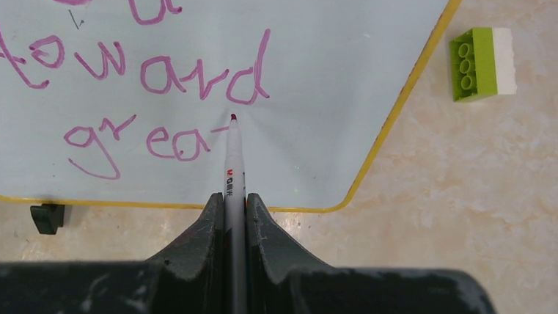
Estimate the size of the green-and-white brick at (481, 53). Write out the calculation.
Physical size ~ 6.6 cm
Endpoints: (479, 27), (485, 97)
Apparent size = sqrt((485 - 479)**2 + (97 - 27)**2) = 70 px
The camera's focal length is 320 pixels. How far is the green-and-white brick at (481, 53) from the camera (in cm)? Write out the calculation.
Distance from the camera = focal length * physical size / apparent size = 320 * 6.6 / 70 = 30.2 cm
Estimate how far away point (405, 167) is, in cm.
30.8
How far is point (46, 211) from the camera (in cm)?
24.7
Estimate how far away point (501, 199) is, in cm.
31.5
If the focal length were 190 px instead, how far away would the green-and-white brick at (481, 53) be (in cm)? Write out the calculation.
Distance from the camera = focal length * physical size / apparent size = 190 * 6.6 / 70 = 17.9 cm
